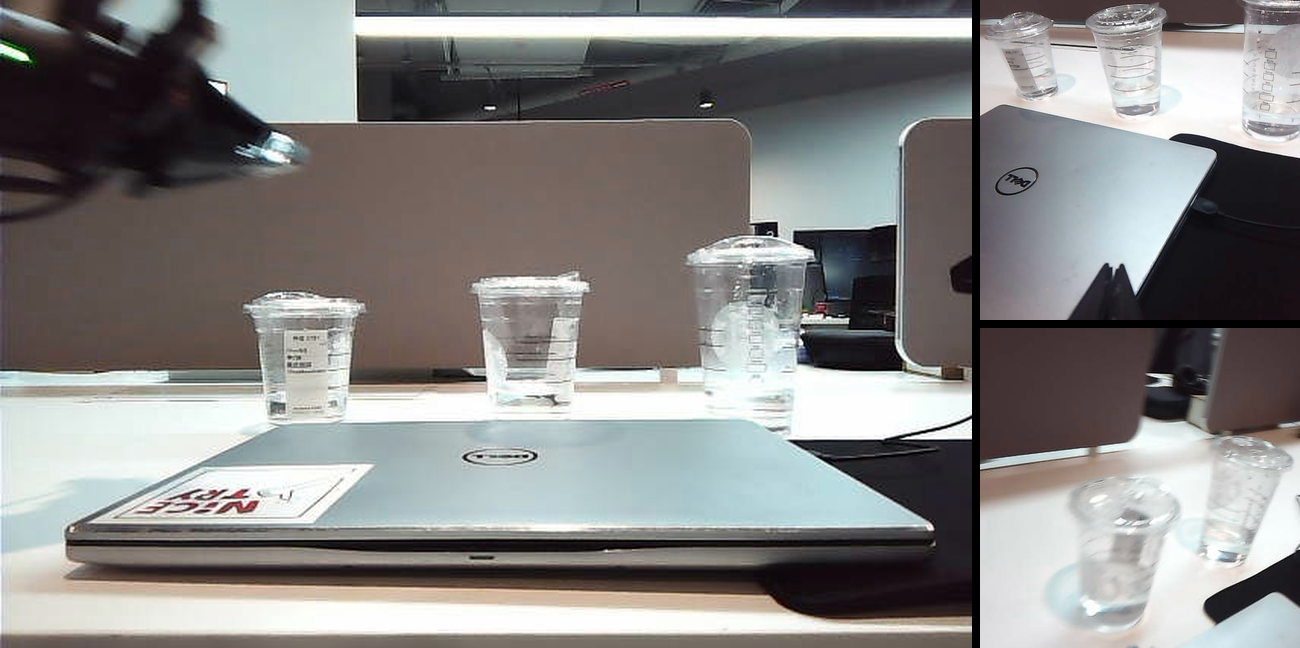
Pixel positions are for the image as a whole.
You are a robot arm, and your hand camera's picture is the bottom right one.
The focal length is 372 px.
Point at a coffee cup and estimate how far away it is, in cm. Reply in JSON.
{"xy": [1124, 551], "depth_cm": 30.7}
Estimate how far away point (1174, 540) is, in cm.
51.7
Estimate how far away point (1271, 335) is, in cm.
89.9
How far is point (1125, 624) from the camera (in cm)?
36.7
